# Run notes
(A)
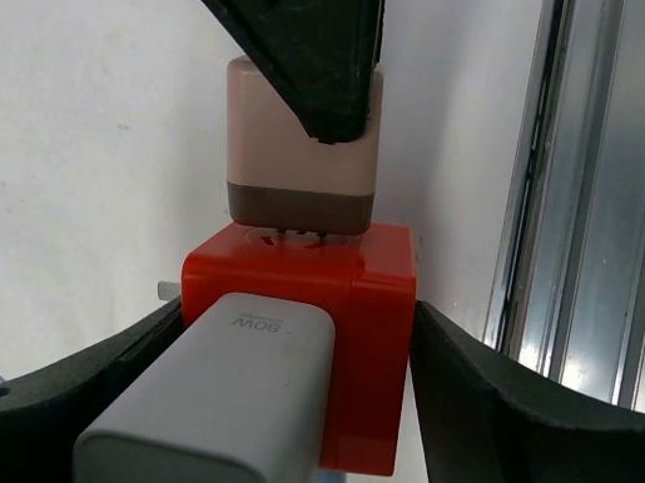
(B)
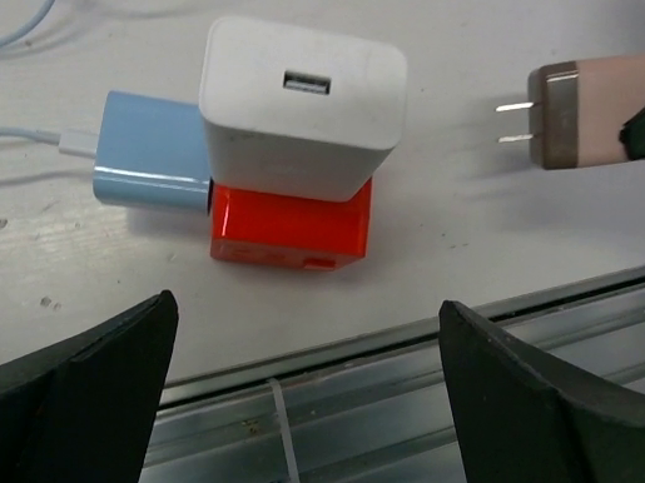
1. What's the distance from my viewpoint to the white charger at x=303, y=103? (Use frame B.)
Around 12.9 cm
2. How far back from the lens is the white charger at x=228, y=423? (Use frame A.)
Around 7.4 cm
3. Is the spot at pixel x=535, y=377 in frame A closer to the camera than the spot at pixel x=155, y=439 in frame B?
Yes
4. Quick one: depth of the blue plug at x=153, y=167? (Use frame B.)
Around 18.3 cm
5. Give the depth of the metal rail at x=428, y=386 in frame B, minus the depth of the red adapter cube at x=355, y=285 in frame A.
12.7 cm
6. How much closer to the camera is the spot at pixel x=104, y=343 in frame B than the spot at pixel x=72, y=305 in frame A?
13.2 cm
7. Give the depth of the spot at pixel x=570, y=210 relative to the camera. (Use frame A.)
Around 20.3 cm
